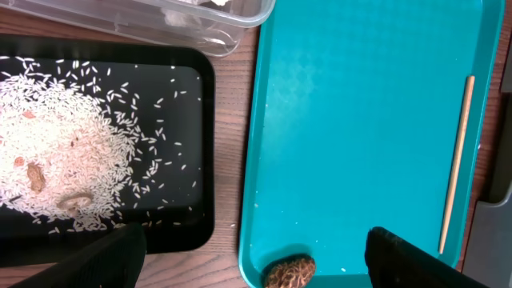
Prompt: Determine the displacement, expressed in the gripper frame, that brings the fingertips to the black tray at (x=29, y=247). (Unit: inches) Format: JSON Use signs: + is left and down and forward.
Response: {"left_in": 8.3, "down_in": 4.7, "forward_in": 4.0}

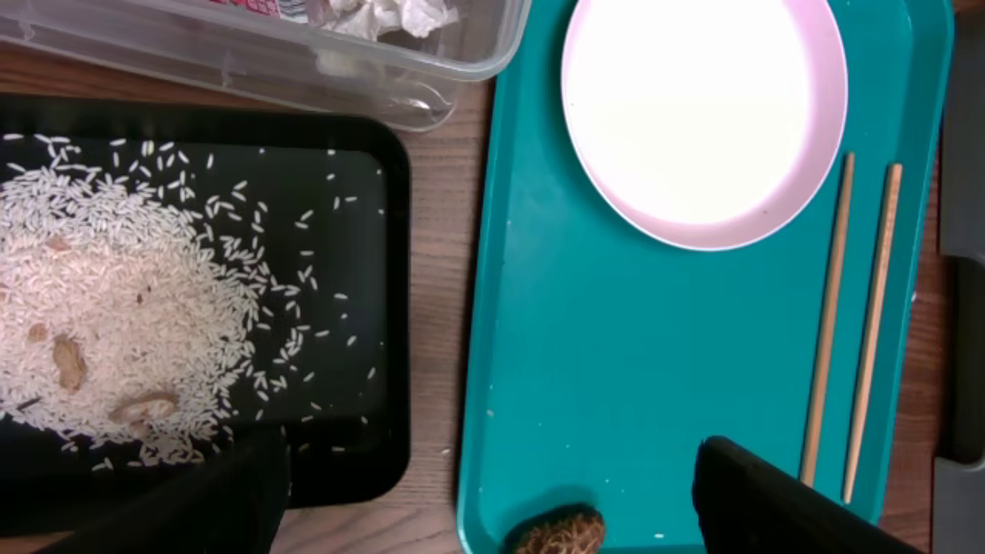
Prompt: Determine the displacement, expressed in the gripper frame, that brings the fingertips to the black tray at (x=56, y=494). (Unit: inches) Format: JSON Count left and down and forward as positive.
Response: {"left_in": 8.4, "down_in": 5.1, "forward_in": 3.9}

